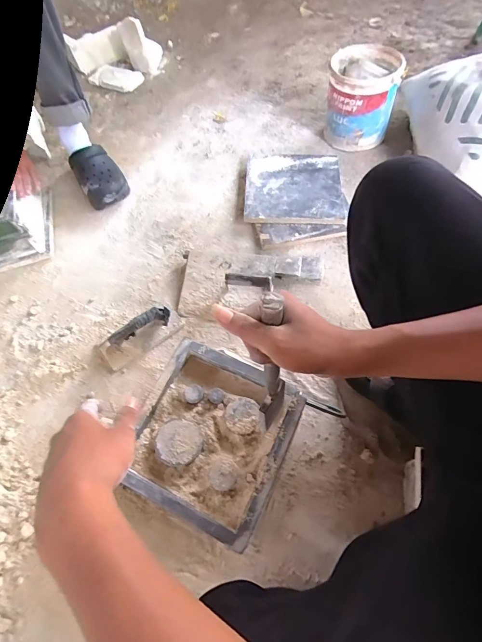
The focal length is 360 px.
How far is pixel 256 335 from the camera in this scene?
311 millimetres

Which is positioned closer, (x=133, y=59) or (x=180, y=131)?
(x=180, y=131)

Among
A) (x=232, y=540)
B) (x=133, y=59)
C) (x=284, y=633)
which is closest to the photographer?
(x=284, y=633)

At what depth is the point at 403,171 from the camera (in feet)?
1.316

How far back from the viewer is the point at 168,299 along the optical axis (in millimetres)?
816

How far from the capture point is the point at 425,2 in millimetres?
1321

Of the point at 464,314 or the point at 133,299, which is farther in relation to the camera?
the point at 133,299

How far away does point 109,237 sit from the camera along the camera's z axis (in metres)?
0.897

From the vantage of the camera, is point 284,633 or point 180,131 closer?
point 284,633

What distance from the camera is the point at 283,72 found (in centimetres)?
116.1

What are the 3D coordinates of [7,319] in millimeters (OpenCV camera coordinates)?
(-531, -3, 810)

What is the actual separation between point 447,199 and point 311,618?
41.5 cm

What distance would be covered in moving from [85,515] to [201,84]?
1.285 meters

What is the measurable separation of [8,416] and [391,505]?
0.736m

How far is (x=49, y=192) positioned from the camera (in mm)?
955

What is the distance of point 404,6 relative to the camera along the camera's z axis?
1297 millimetres

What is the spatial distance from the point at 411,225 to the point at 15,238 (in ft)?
2.688

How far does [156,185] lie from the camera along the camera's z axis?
958 mm

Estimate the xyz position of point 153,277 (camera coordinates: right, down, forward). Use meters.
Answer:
(-0.207, -0.102, 0.842)

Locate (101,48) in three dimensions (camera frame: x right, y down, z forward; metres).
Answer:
(-0.474, -0.927, 1.208)

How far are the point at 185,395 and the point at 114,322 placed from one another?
12.08 inches

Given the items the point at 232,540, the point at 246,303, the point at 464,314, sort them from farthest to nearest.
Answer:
the point at 246,303 → the point at 232,540 → the point at 464,314

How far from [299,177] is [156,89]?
2.049ft
